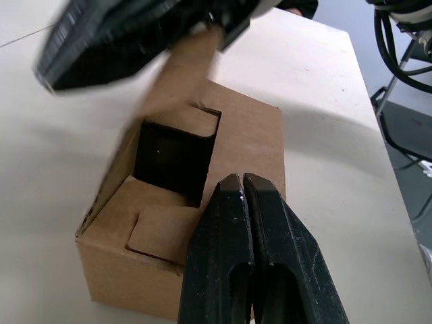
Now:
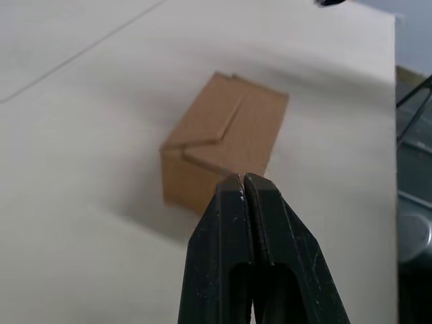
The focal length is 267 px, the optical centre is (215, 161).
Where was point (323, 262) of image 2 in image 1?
on the gripper
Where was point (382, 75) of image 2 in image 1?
[354, 88]
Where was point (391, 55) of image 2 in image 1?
[357, 69]
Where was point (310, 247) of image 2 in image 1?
on the gripper
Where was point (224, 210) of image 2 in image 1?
on the gripper
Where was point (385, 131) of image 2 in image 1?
[376, 147]
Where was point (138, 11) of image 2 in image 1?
hidden
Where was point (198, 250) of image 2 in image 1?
on the gripper
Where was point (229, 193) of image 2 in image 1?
on the gripper
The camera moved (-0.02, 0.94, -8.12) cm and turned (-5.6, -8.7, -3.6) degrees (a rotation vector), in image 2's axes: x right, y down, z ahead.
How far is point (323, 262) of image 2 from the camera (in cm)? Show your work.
Match in image 1: it moves with the camera, so can't triangulate
Depth by eye ≈ 6.0 cm
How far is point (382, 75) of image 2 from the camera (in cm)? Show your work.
Match in image 1: (354, 88)
Lens distortion: small
Corrected for the turn = (354, 88) rotated by (5.6, 8.7, 3.6) degrees = (422, 61)
Parallax in x = 422 - 382 = 40 px
Pixels from centre = 422 - 215 = 207 px
Depth = (focal length * move right - pixels from centre * move ahead) / parallax = (267 * (-0.02) - 207 * (-8.12)) / 40 = (-5.34 - (-1680.84)) / 40 = 1675.5 / 40 = 41.9 cm
